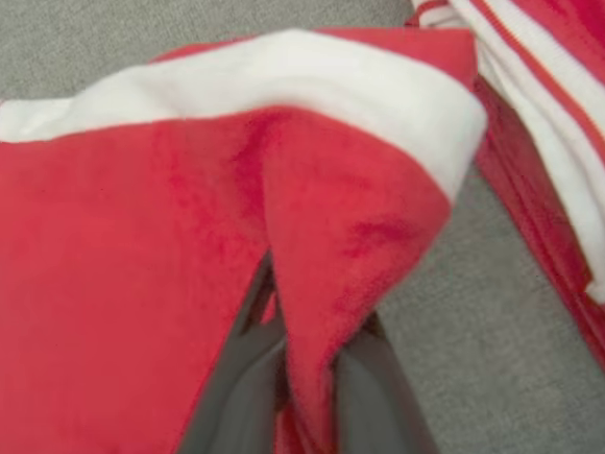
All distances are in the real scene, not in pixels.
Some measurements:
What is the distance between the point at (515,404) and the point at (559,188), measured point to point?
Answer:
59 mm
If I'm looking through this camera, how far away is the point at (559,188)?
Answer:
118 mm
What's the z-distance of the point at (573,132) from the camera?
Answer:
119 mm
